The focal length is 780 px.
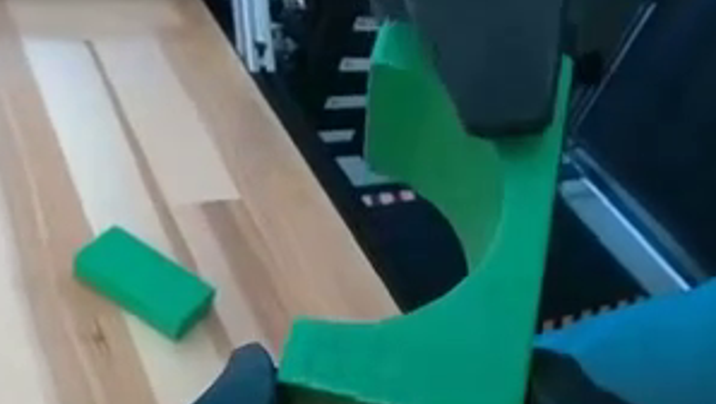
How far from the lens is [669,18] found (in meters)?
2.02

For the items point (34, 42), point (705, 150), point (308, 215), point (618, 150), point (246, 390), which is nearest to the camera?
point (246, 390)

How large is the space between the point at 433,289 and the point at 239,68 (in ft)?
0.69

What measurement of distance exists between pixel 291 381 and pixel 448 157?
1.92 inches

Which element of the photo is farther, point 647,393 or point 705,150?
point 705,150

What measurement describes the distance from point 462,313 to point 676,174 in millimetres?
2108

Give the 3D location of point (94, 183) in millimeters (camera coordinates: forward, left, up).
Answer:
(405, 139, 9)

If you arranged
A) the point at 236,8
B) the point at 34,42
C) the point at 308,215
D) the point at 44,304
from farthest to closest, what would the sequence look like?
1. the point at 236,8
2. the point at 34,42
3. the point at 308,215
4. the point at 44,304

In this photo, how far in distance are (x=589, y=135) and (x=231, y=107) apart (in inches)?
75.62

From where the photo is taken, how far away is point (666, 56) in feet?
6.69

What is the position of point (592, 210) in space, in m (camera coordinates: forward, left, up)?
(2.138, -0.629, -0.025)

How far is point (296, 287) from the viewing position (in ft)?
1.30

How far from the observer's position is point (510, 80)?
10.7 centimetres

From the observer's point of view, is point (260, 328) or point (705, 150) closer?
point (260, 328)

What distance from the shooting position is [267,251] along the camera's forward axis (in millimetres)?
411

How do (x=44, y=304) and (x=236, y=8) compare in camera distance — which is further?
(x=236, y=8)

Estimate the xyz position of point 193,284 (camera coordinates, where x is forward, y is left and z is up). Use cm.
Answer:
(35.6, 7.7, -3.9)

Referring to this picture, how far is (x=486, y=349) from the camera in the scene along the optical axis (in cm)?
9.4

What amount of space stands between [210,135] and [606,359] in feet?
1.78

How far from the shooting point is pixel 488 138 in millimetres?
111

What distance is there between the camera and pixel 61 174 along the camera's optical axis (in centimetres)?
40.3

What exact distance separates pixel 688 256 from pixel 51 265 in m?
1.94

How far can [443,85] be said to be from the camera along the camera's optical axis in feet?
0.36
